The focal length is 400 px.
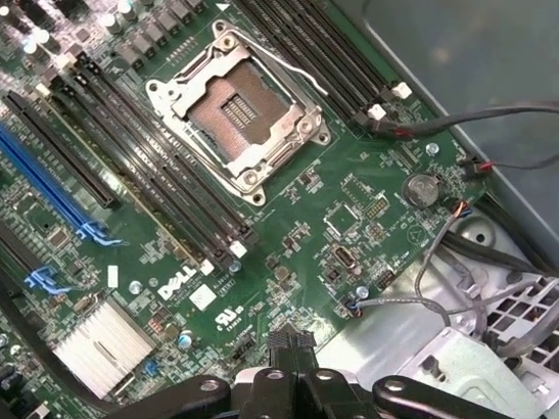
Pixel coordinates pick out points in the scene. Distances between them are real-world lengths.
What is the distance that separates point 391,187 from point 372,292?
0.222 ft

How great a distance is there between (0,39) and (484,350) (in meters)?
0.32

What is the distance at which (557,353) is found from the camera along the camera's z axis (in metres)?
0.20

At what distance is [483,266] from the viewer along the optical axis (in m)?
0.28

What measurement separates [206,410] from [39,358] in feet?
0.65

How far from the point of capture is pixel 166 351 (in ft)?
0.80

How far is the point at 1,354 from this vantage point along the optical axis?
0.782 feet

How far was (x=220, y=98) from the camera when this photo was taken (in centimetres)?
24.9

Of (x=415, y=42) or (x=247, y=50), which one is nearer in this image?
(x=415, y=42)

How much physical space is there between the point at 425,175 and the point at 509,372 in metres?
0.12

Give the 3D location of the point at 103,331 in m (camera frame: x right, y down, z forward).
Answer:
(-0.104, 0.072, 0.232)

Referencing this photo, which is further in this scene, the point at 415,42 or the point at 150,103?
the point at 150,103

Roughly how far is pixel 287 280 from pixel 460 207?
0.11 metres

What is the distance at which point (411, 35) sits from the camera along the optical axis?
22.8 cm

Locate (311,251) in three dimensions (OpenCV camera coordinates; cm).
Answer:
(2.0, 2.7, 25.2)

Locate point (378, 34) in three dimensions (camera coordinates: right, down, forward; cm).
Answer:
(6.1, -10.7, 25.1)

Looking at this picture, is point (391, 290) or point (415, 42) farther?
point (391, 290)

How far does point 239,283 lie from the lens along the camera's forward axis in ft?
0.82

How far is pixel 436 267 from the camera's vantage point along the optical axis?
0.903 feet

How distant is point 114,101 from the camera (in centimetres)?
24.7
